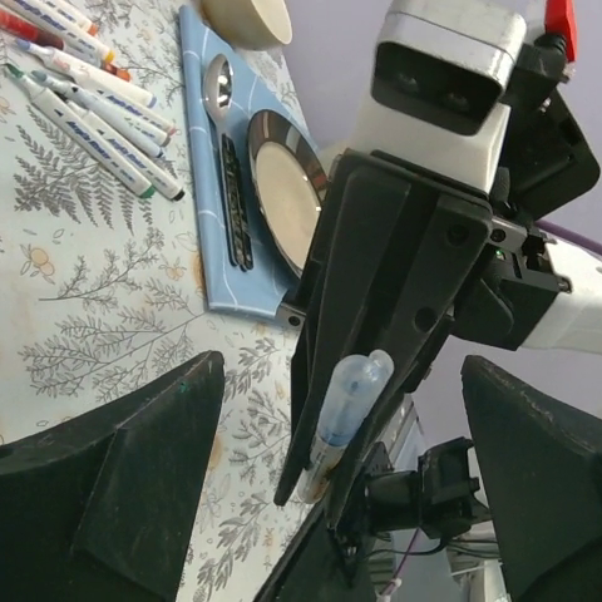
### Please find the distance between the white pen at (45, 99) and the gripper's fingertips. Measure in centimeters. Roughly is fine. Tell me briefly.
Something like 27cm.

